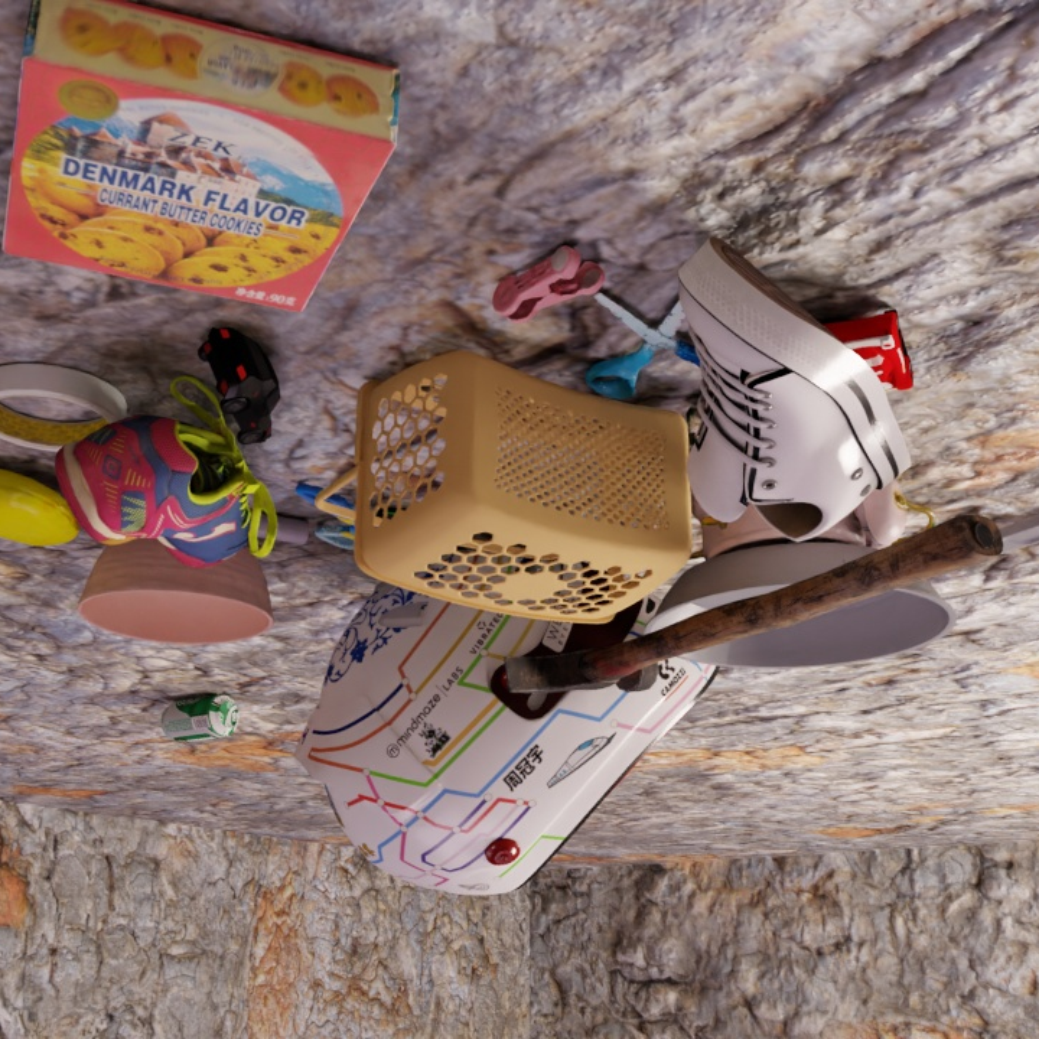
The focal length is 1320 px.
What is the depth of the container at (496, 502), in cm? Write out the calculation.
Opposite edges: (342, 481), (688, 481)
Actual span ≈ 20.6 cm
Span in the image = 688 - 342 = 346 px
Depth = focal length · actual span / span in the image = 1320 · 20.6 / 346 = 78.6 cm
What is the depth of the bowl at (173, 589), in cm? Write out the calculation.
Opposite edges: (79, 598), (272, 618)
Actual span ≈ 15.3 cm
Span in the image = √((272 - 79)² + (618 - 598)²) = 194 px
Depth = focal length · actual span / span in the image = 1320 · 15.3 / 194 = 104.1 cm
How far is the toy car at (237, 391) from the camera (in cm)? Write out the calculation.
Opposite edges: (219, 326), (266, 439)
Actual span ≈ 7.0 cm
Span in the image = √((266 - 219)² + (439 - 326)²) = 122 px
Depth = focal length · actual span / span in the image = 1320 · 7.0 / 122 = 75.7 cm
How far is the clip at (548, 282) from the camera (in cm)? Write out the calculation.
Opposite edges: (492, 306), (600, 265)
Actual span ≈ 5.7 cm
Span in the image = √((600 - 492)² + (306 - 265)²) = 116 px
Depth = focal length · actual span / span in the image = 1320 · 5.7 / 116 = 64.9 cm
